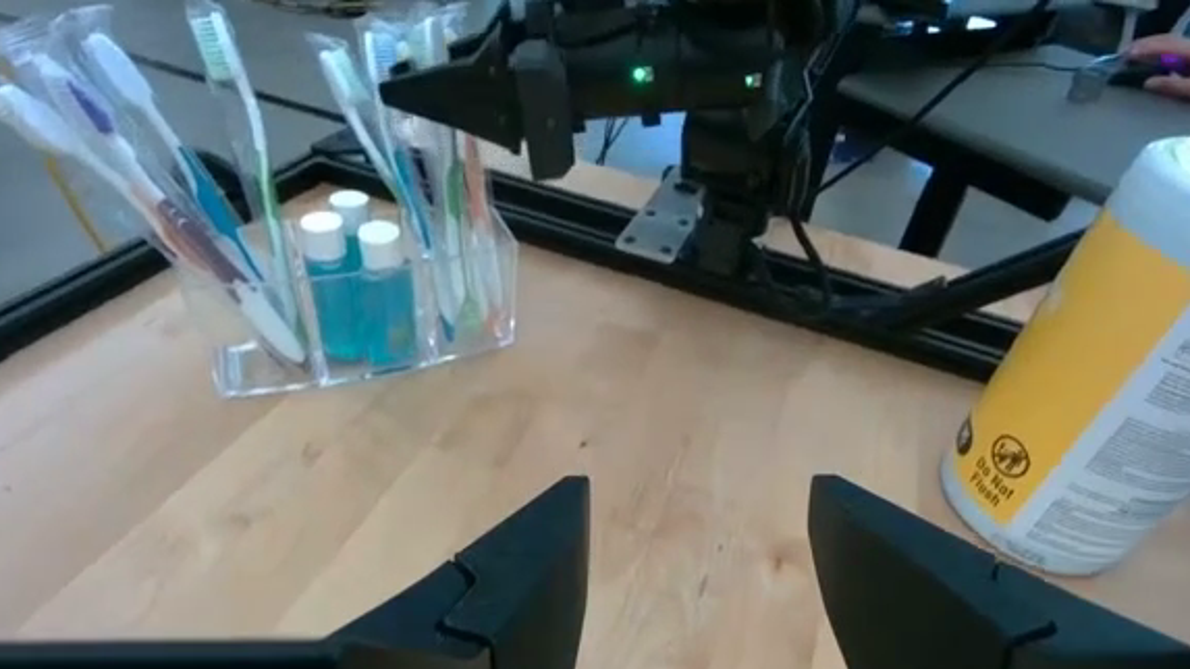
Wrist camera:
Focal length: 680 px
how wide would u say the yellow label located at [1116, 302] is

Approx. 5.5 cm.

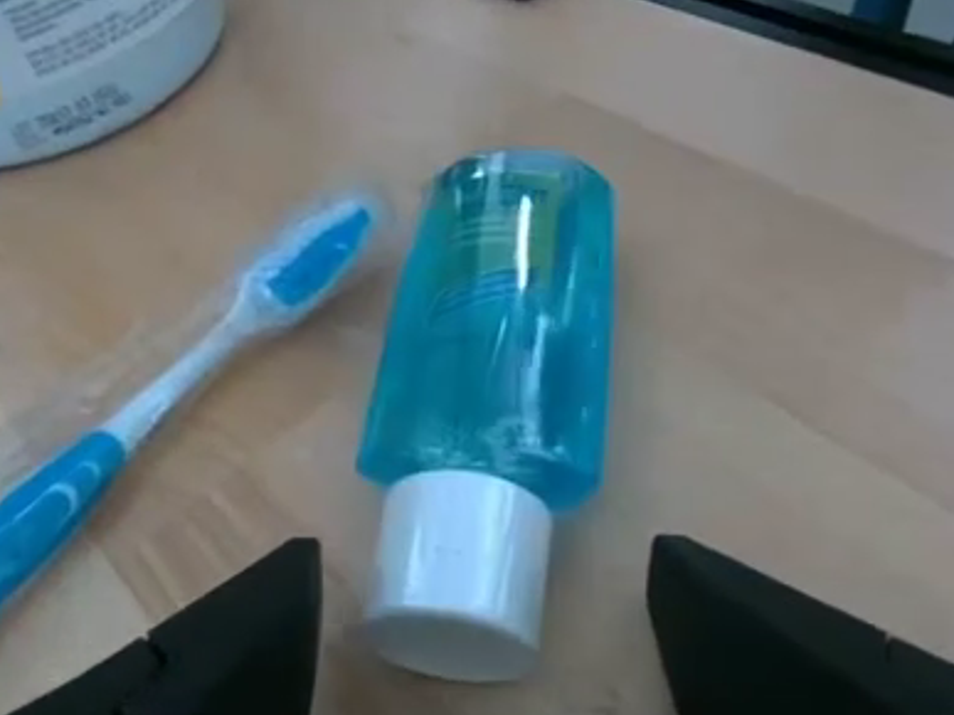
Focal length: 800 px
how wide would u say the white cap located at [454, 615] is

Approx. 1.9 cm.

